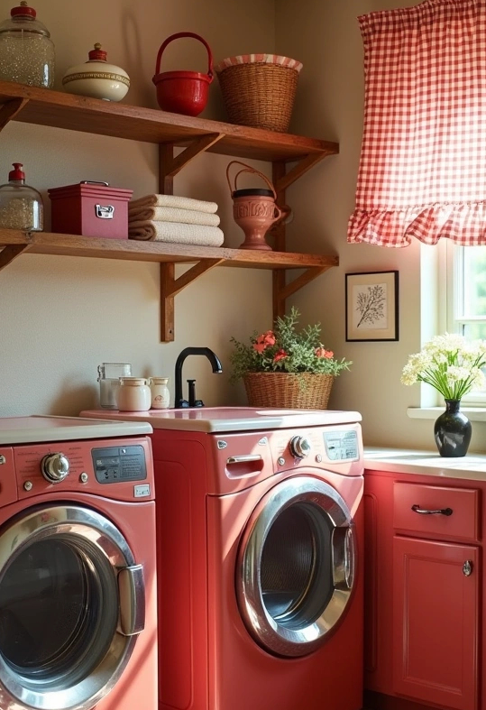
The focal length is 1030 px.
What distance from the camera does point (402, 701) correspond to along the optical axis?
3.38 m

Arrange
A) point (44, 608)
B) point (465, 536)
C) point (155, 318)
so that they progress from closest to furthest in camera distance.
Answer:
1. point (44, 608)
2. point (465, 536)
3. point (155, 318)

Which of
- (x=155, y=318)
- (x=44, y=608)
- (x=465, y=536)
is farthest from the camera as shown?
(x=155, y=318)

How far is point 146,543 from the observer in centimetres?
279

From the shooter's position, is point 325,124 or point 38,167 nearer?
point 38,167

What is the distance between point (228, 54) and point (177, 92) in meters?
0.61

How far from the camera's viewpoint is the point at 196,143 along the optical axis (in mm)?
3604

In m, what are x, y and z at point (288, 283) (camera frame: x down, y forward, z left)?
(-0.29, 4.20, -0.18)

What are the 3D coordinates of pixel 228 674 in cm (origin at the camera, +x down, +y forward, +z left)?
(92, 294, 4)

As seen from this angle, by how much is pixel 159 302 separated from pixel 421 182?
1023mm

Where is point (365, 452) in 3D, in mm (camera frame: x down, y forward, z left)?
(340, 3595, -428)

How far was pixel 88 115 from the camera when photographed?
10.8 feet

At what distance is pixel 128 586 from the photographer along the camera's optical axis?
2714 millimetres

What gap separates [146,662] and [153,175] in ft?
5.75

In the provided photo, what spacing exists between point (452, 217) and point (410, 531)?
109cm

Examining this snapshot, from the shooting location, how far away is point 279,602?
320 cm

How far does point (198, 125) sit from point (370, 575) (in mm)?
1607

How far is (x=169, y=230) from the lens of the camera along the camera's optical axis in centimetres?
339

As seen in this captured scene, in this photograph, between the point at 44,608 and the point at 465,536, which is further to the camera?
the point at 465,536

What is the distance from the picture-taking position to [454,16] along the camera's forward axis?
3543 millimetres

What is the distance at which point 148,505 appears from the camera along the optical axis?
2.79 meters

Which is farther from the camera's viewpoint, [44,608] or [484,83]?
[484,83]

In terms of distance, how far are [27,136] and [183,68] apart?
0.77 meters
